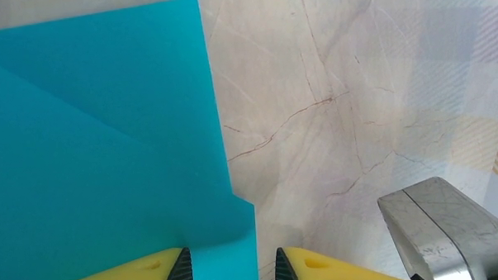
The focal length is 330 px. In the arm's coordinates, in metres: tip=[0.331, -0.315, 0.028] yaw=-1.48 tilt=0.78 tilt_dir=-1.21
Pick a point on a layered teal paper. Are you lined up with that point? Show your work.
Layered teal paper: at (98, 171)
Where the gripper would land if lowered straight down: (212, 252)
Gap right in the picture ≈ -0.030 m
Gap up in the picture ≈ 0.034 m
Picture right, in the arm's axes = (cos(yaw), sin(yaw)) = (cos(-1.48), sin(-1.48)) = (0.091, -0.996)
Picture up, in the arm's axes = (-sin(yaw), cos(yaw)) = (0.996, 0.091)
Move = gap right × picture right + gap up × picture up = -0.030 × (0.091, -0.996) + 0.034 × (0.996, 0.091) = (0.031, 0.033) m
Goal = tip + move = (0.331, -0.315) + (0.031, 0.033) = (0.362, -0.282) m
Length of the move = √(0.031² + 0.033²) = 0.045 m
Lined up (within 0.02 m)? 0.045 ≥ 0.02, so no
